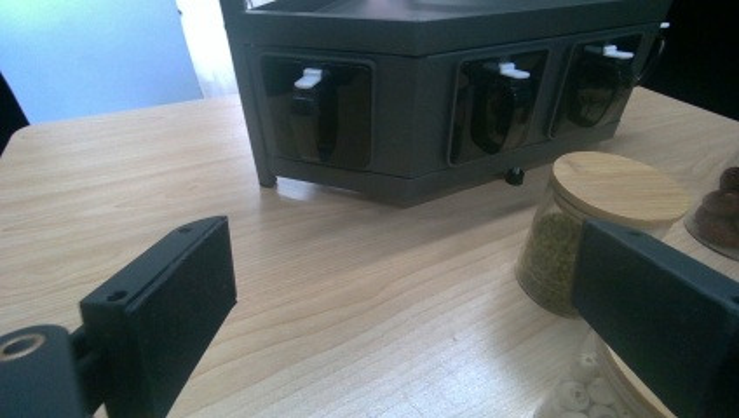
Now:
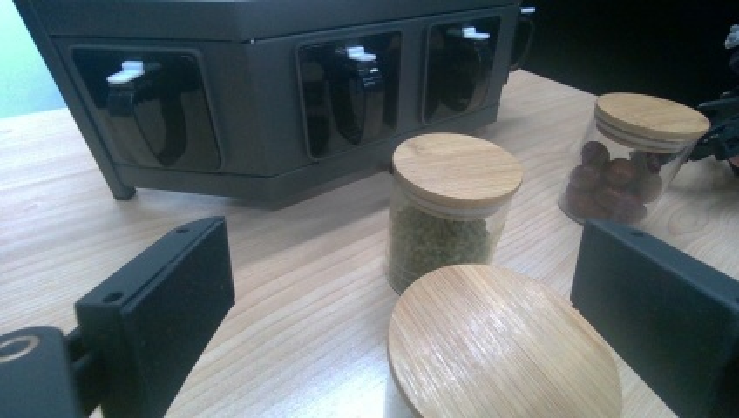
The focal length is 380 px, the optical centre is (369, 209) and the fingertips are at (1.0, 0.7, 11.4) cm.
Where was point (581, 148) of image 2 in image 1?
[718, 173]
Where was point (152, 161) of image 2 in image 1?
[314, 156]
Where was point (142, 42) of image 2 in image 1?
[323, 53]
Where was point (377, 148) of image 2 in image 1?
[504, 158]
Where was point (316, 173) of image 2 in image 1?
[448, 177]
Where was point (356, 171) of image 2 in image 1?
[479, 178]
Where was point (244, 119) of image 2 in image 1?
[399, 124]
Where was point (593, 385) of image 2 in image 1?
out of view
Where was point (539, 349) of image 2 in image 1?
out of view
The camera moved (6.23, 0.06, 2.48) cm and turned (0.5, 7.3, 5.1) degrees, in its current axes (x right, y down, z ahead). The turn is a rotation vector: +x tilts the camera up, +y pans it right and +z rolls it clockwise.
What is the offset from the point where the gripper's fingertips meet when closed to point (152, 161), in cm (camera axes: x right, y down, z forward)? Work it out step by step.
Same point in image 1: (314, 156)
Lens distortion: small
Without the rotation = (314, 156) rotated by (-0.5, -7.3, -5.1) degrees = (259, 165)
Disparity in x = 259 − 152 = 107 px
Pixels from centre = 259 − 369 = -110 px
Depth = (focal length × move right − pixels from centre × move ahead) ÷ disparity = (380 × 6.23 − (-110) × 2.48) ÷ 107 = (2367.4 − (-272.8)) ÷ 107 = 2640.2 ÷ 107 = 24.7 cm
Right of the camera = (x − centre x) × depth ÷ focal length = (152 − 369) × 24.7 ÷ 380 = -14.1 cm
Down from the camera = (y − centre y) × depth ÷ focal length = (161 − 209) × 24.7 ÷ 380 = -3.1 cm
From the fingertips = (right, down, depth) − fingertips = (-14.1, -3.1, 24.7) − (1.0, 0.7, 11.4) = (-15.1, -3.8, 13.3) cm
If I closed now, would that point be between the fingertips? no
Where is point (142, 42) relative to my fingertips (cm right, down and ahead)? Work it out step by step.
Same point in image 1: (323, 53)
Lens distortion: small
Without the rotation = (323, 53) rotated by (-0.5, -7.3, -5.1) degrees = (259, 60)
Disparity in x = 259 − 142 = 117 px
Pixels from centre = 259 − 369 = -110 px
Depth = (focal length × move right − pixels from centre × move ahead) ÷ disparity = (380 × 6.23 − (-110) × 2.48) ÷ 117 = (2367.4 − (-272.8)) ÷ 117 = 2640.2 ÷ 117 = 22.6 cm
Right of the camera ≈ -13.7 cm
Down from the camera ≈ -10.0 cm
From the fingertips = (right, down, depth) − fingertips = (-13.7, -10.0, 22.6) − (1.0, 0.7, 11.4) = (-14.7, -10.7, 11.2) cm
If I closed now, would that point be between the fingertips? no
